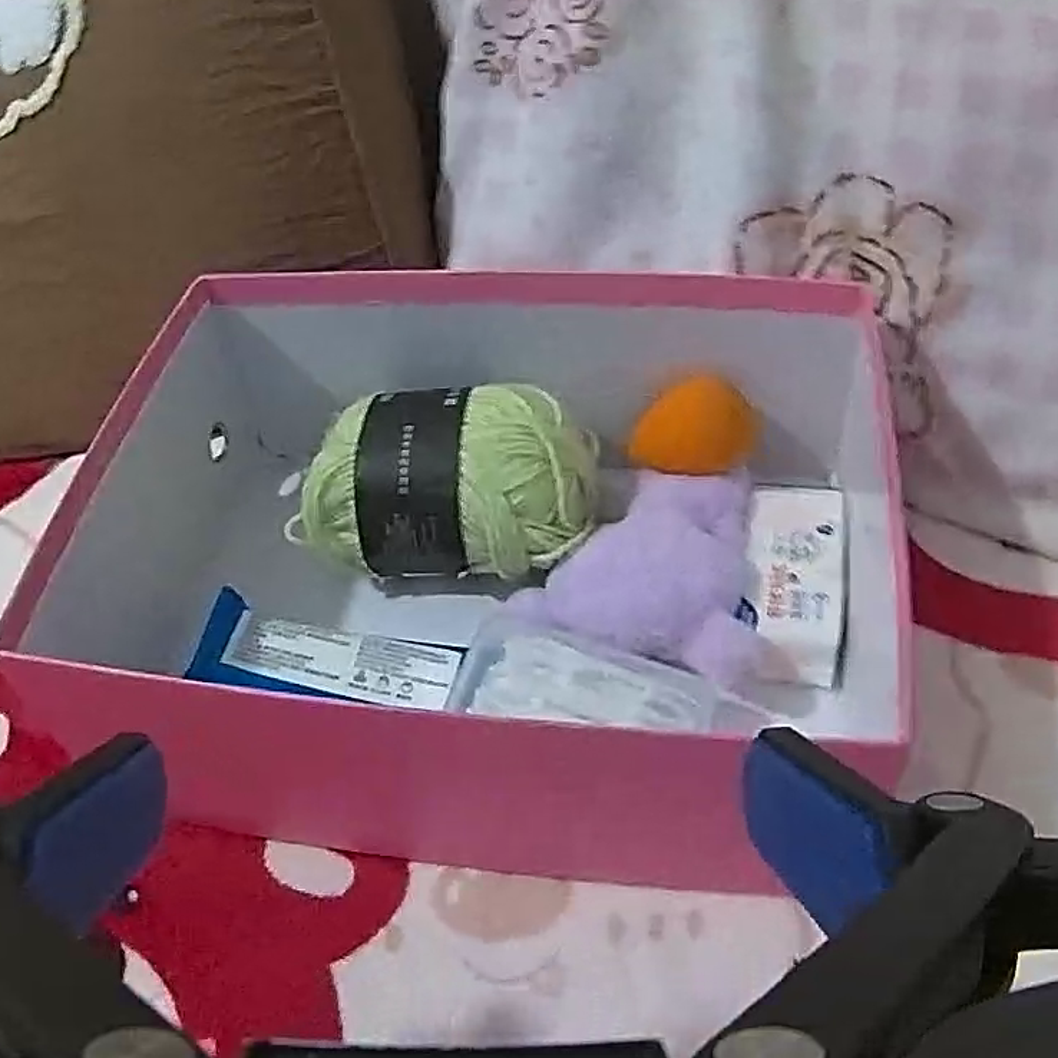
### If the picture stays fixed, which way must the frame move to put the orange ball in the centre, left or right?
right

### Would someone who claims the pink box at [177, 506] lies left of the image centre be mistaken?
no

